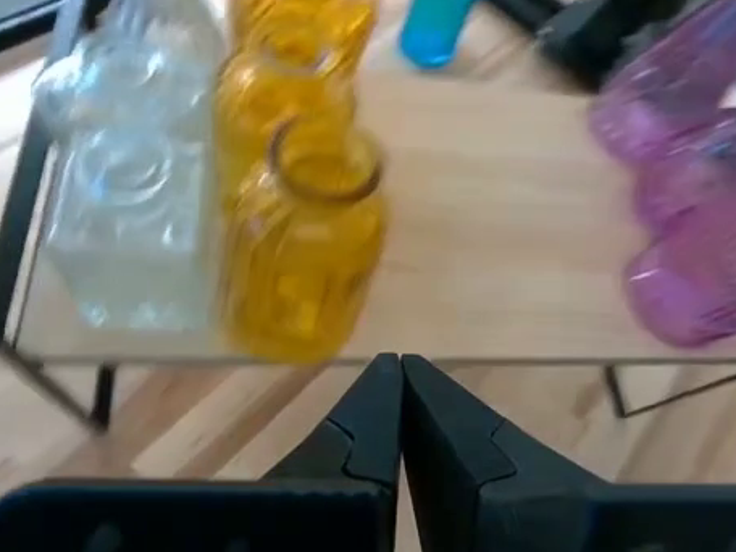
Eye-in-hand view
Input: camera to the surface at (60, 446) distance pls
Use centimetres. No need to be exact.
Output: 33 cm.
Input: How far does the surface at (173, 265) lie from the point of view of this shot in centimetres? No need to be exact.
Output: 19 cm.
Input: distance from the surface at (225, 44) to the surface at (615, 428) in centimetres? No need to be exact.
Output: 41 cm.
